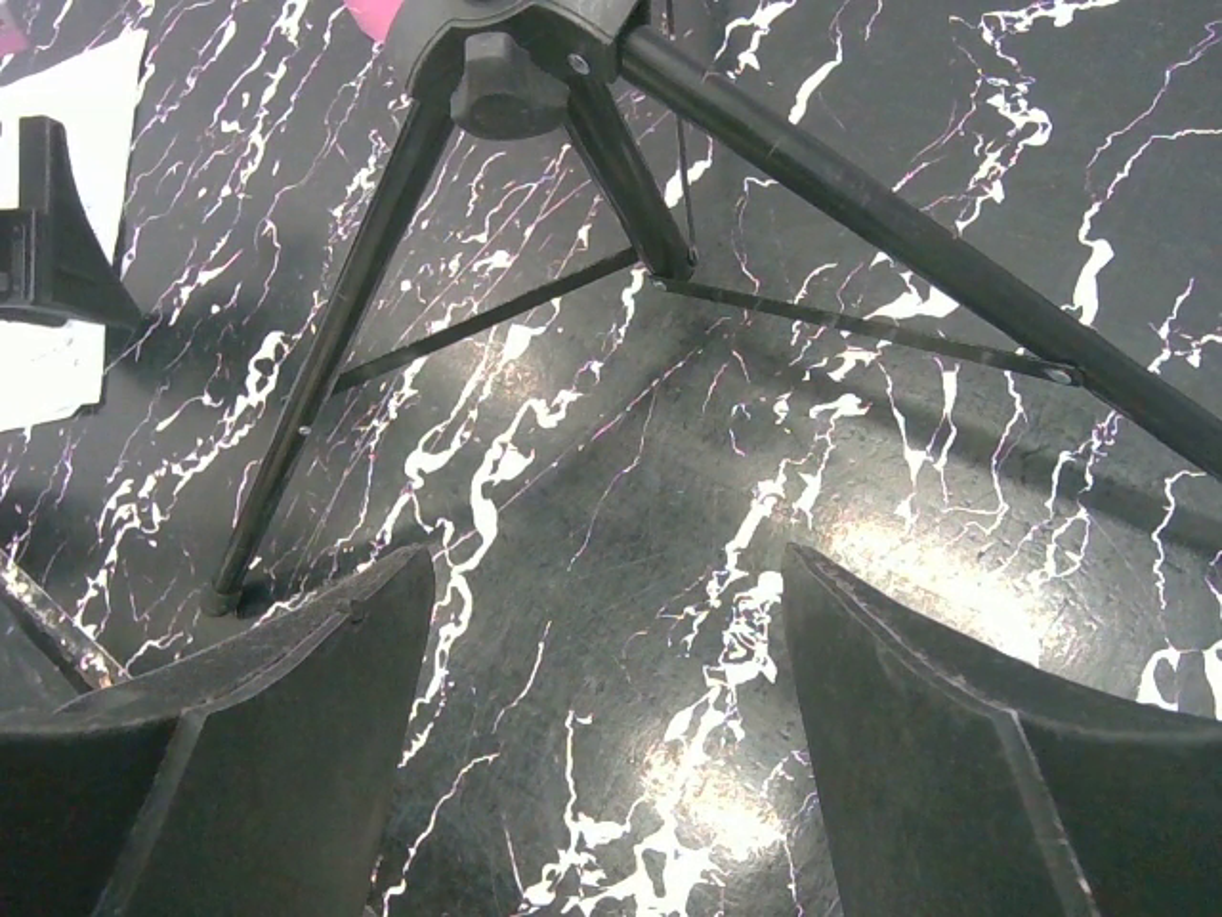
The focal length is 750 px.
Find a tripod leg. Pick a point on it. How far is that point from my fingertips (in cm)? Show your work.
Where the fingertips would meet: at (604, 565), depth ~ 14.9 cm
Tripod leg: at (600, 134), depth ~ 22.3 cm
Forward = object depth - fingertip depth = 22.3 - 14.9 = 7.4 cm
Right of the fingertips ~ -0.2 cm
Down from the fingertips ~ -11.9 cm
Total distance = sqrt(forward**2 + right**2 + down**2) = sqrt(7.4**2 + (-0.2)**2 + (-11.9)**2) = 14.0 cm
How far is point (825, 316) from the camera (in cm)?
31.6
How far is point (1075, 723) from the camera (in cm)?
6.4
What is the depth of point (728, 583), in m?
0.304
